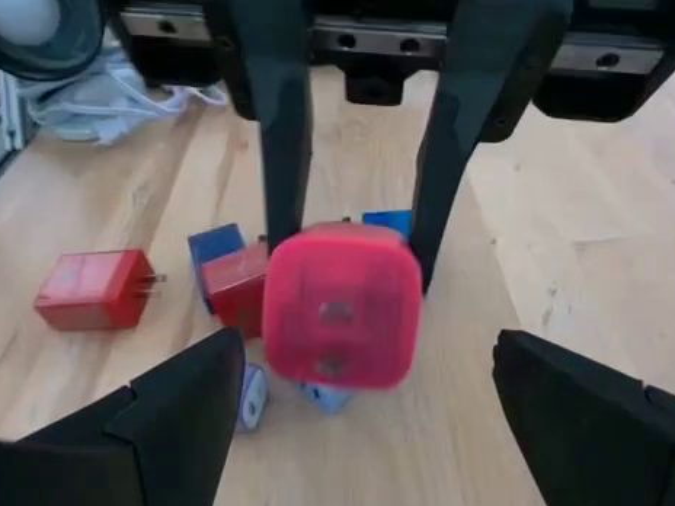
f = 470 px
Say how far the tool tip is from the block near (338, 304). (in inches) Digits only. 0.6
